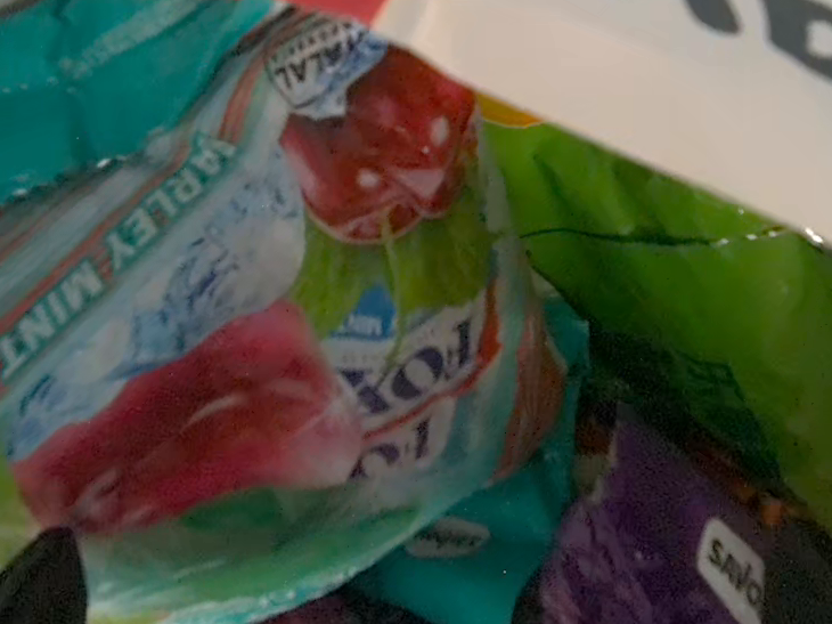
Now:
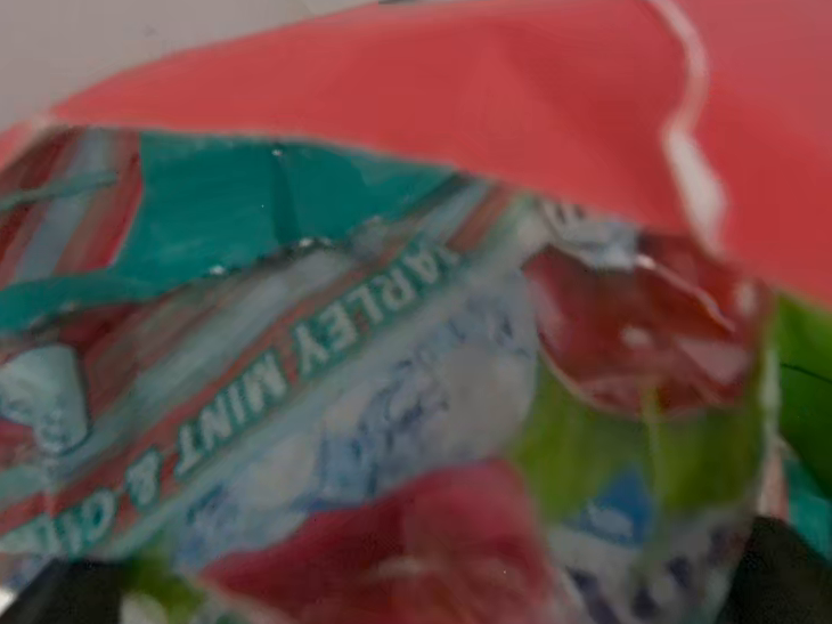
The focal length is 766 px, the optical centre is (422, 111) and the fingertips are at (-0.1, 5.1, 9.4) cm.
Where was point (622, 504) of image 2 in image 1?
[372, 309]
